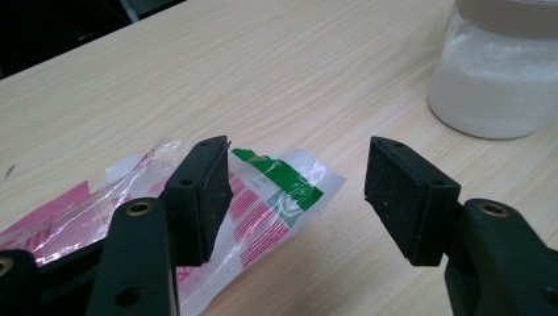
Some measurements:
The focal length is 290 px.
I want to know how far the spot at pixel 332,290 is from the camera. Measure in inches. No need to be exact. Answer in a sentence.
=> Relative to the camera, the spot at pixel 332,290 sits at a depth of 6 inches.
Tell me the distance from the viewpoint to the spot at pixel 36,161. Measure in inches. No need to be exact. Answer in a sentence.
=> The z-distance from the camera to the spot at pixel 36,161 is 11 inches.
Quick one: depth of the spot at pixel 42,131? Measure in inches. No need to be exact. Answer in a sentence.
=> The camera depth at the spot at pixel 42,131 is 12 inches.
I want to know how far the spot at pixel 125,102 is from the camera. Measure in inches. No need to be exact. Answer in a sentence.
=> The camera depth at the spot at pixel 125,102 is 12 inches.
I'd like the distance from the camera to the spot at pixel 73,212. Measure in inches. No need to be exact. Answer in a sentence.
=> The spot at pixel 73,212 has a depth from the camera of 6 inches.
